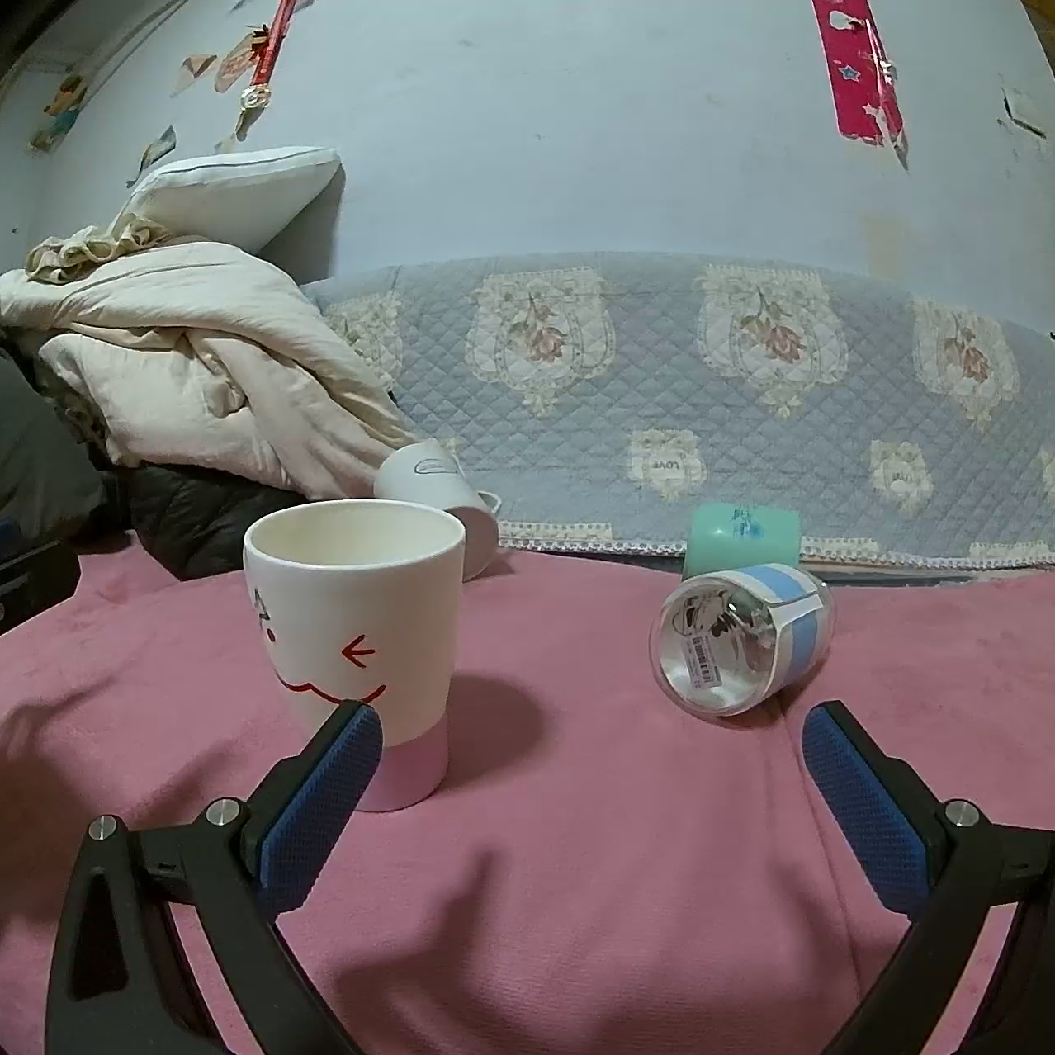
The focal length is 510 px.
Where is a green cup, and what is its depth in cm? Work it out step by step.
Location: (728, 534)
Endpoints: (688, 540), (800, 540)
Apparent size = 800 - 688 = 112 px
Actual size ≈ 8.8 cm
Distance = focal length × actual size / apparent size = 510 × 8.8 / 112 = 40.1 cm
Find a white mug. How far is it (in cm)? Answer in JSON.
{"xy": [352, 583], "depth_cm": 13.1}
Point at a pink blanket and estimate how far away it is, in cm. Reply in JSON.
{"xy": [623, 881], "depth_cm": 15.4}
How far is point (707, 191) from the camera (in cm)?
58.0
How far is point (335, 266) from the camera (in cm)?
68.1
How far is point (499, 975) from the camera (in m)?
0.112
